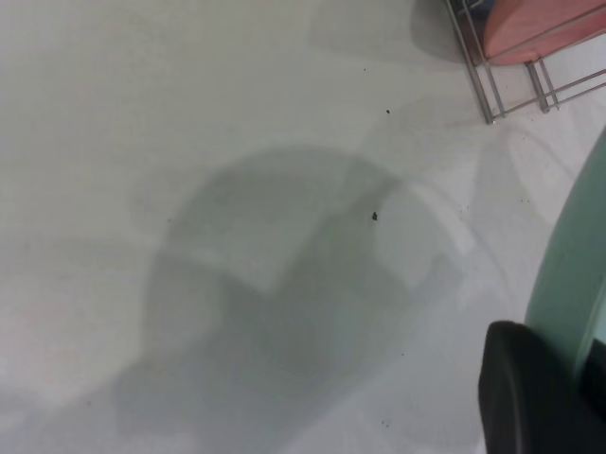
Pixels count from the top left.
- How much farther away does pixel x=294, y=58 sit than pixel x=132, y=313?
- 7.8 cm
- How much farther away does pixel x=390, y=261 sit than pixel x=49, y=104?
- 9.7 cm
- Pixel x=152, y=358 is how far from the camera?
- 20.4 cm
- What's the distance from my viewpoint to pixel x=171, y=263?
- 21.5 cm
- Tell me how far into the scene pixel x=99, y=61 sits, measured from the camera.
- 21.4 cm
